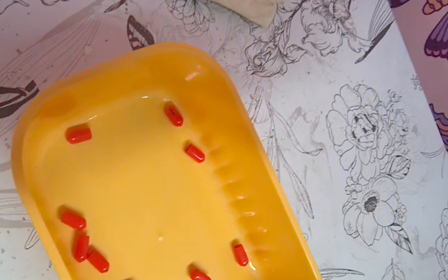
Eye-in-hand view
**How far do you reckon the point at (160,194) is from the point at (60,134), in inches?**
Approximately 3.6 inches

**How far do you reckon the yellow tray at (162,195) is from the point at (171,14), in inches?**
Approximately 6.3 inches

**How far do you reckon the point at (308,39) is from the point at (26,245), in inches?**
Approximately 13.8 inches

